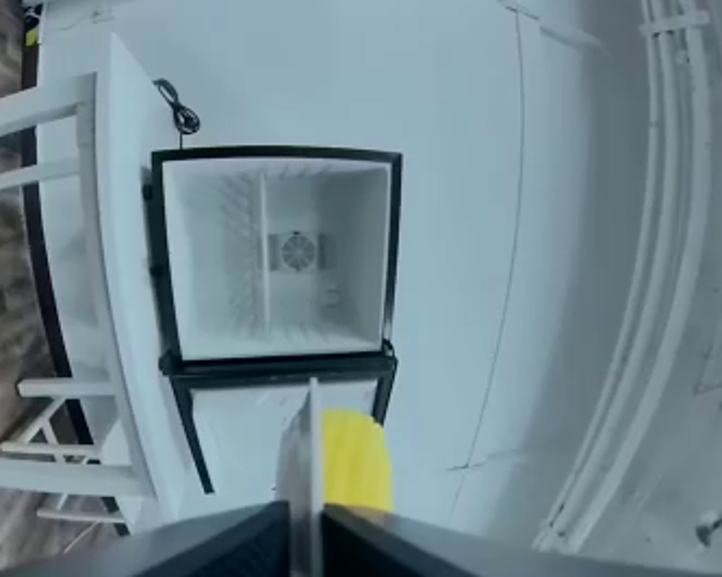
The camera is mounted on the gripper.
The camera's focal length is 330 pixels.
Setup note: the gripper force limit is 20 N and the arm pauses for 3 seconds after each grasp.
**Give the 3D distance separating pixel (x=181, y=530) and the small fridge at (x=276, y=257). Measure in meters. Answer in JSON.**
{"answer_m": 0.77}

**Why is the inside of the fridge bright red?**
The inside of the fridge isn't red; it is white.

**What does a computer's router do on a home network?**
It passes data between the devices on the network and the internet.

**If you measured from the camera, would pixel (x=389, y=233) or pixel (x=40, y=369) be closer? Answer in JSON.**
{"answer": "pixel (x=389, y=233)"}

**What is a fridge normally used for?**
Keeping food and drinks cold

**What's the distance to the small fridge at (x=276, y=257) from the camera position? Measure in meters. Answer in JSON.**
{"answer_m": 0.80}

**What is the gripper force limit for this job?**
The gripper force limit is 20 N.

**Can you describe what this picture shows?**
A wrist or gripper camera looks at an open, empty-looking mini fridge with a dark rim on a pale surface, with a yellow object near the gripper and white pipes along one side.

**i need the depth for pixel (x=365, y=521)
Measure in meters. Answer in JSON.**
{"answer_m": 0.08}

